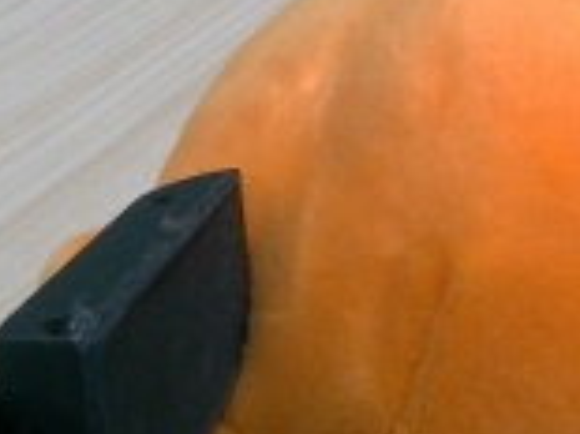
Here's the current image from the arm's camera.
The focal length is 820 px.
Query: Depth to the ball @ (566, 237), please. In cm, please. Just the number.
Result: 7.9
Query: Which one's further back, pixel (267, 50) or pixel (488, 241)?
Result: pixel (267, 50)
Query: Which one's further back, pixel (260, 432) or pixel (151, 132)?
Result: pixel (151, 132)
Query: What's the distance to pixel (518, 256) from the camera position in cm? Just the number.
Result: 8.0
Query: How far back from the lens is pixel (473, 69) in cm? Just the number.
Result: 8.4
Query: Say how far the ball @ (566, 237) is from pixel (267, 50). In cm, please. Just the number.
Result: 4.5
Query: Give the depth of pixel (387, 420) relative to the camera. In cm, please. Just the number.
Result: 8.7
